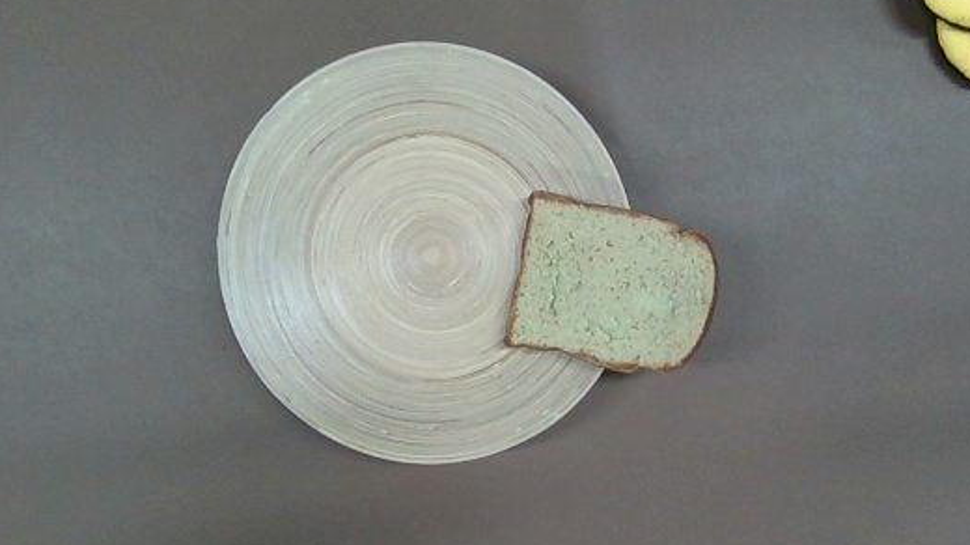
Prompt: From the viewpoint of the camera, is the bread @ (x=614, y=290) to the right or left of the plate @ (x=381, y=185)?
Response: right

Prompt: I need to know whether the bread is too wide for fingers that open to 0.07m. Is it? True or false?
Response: true

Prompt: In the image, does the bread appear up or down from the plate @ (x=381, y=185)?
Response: down

